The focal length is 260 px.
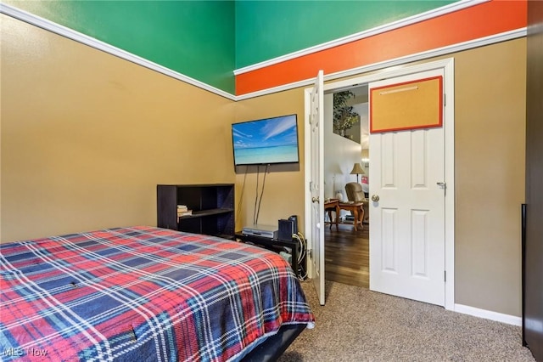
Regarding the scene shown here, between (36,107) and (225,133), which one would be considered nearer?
(36,107)

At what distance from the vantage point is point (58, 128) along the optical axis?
1880 mm

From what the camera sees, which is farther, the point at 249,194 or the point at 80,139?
the point at 249,194

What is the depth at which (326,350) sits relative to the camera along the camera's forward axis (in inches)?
65.0

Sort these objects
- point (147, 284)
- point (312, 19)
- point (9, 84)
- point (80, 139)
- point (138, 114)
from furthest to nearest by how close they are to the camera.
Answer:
point (312, 19) → point (138, 114) → point (80, 139) → point (9, 84) → point (147, 284)

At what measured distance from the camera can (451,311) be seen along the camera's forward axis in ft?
7.04

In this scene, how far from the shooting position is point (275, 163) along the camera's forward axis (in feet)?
10.3

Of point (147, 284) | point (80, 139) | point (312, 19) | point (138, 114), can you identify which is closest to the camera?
point (147, 284)

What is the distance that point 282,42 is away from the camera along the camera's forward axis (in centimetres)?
312

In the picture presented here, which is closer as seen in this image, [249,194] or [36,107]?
[36,107]

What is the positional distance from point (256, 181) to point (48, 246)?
221cm

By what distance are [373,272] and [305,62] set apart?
2.40 m

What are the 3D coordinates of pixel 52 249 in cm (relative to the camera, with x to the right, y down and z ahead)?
(-126, 39, 147)

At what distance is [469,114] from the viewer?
2.11 m

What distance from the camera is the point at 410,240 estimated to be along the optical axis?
2381mm

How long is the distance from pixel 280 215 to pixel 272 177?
1.60 feet

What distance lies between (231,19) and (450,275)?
150 inches

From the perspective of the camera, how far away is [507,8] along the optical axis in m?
2.01

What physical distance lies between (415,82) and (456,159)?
2.55 feet

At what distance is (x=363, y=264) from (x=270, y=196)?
1508mm

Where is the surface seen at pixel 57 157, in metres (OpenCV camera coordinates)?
(-1.57, -0.17, 1.88)

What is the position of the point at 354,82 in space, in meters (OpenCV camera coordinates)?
(0.85, -1.01, 2.63)

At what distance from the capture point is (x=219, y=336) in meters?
0.91
